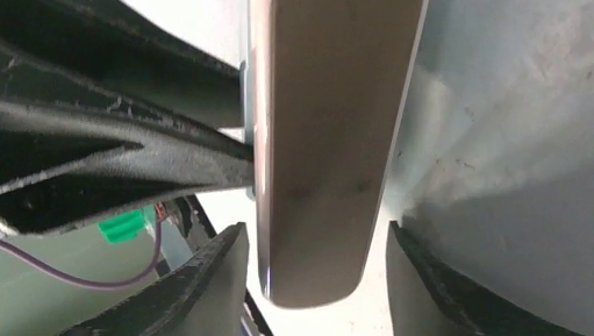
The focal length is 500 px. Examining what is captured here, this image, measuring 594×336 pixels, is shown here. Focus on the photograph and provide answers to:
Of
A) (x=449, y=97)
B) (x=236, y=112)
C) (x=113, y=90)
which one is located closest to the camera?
(x=449, y=97)

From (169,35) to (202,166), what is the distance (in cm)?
3.8

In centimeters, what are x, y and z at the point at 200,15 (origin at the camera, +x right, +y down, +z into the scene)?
(-4.3, -6.8, 22.8)

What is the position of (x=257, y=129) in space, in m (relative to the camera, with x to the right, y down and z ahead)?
(-0.007, -0.007, 0.097)

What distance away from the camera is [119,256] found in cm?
194.4

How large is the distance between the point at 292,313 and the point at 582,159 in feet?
0.79

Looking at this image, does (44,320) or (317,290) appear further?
(44,320)

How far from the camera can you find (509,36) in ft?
0.28

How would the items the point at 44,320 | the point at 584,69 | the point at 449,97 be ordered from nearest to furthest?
1. the point at 584,69
2. the point at 449,97
3. the point at 44,320

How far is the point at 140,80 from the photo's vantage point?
0.479ft

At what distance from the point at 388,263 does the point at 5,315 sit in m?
2.03

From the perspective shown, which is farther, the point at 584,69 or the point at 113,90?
the point at 113,90

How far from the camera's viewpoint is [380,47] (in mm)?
85

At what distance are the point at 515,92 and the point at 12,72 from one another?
10.8 cm

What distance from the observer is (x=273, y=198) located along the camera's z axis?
0.11 metres

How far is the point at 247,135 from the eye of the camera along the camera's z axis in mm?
136

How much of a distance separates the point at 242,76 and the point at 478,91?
67 millimetres

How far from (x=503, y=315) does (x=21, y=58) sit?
11.6 centimetres

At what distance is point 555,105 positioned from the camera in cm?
8.4

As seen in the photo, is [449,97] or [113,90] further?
[113,90]

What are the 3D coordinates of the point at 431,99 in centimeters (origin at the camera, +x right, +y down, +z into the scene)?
(3.0, -1.5, 11.1)

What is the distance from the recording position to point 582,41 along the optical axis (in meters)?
0.07

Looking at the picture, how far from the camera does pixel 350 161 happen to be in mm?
103
